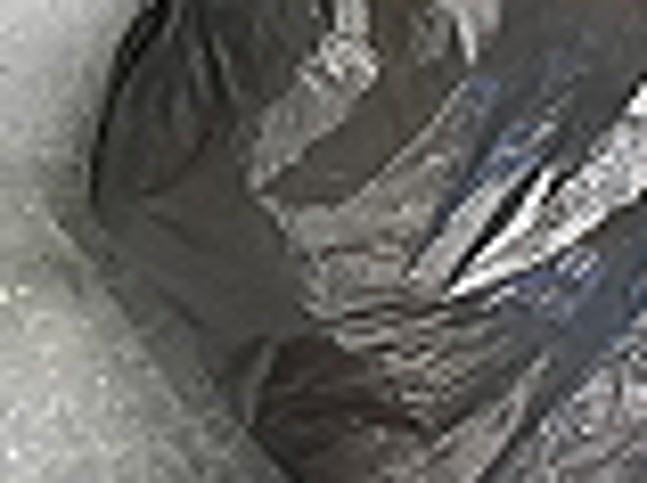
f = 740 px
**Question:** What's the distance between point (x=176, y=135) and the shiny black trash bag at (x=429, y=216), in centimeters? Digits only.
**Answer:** 8.9

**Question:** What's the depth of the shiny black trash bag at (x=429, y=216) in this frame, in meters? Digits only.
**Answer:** 0.239

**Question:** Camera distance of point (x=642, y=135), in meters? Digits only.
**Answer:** 0.278

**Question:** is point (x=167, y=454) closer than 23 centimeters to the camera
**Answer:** no

